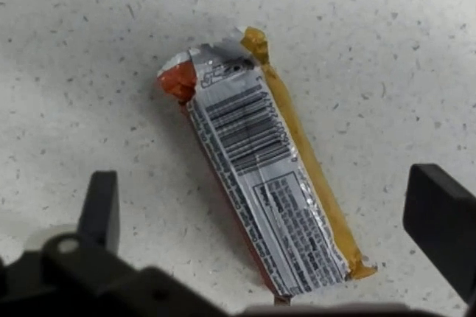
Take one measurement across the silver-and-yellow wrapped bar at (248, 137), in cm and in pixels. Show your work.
Real size ≈ 11.4 cm
Opposite edges: (204, 44), (319, 288)
Apparent size = √((319 - 204)² + (288 - 44)²) = 270 px
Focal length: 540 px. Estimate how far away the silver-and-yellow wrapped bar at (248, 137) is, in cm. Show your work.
Depth = focal length × real size / apparent size = 540 × 11.4 / 270 = 22.8 cm
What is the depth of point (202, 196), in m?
0.253
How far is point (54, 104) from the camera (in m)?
0.253
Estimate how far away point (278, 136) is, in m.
0.212
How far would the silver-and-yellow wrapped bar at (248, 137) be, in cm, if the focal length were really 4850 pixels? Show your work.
Depth = focal length × real size / apparent size = 4850 × 11.4 / 270 = 204.8 cm
